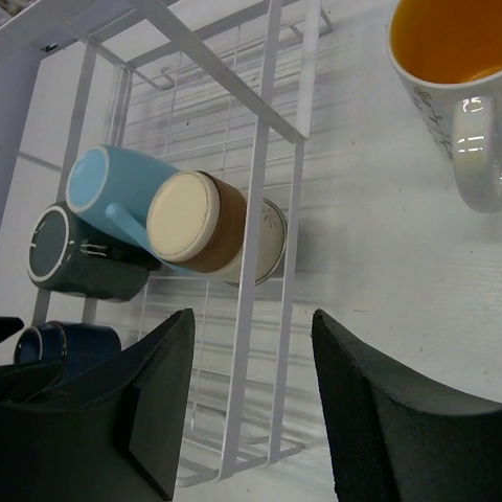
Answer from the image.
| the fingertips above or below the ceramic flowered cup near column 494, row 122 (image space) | below |
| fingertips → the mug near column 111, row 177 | 20 centimeters |
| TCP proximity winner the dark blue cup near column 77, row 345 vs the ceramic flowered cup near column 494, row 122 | the ceramic flowered cup |
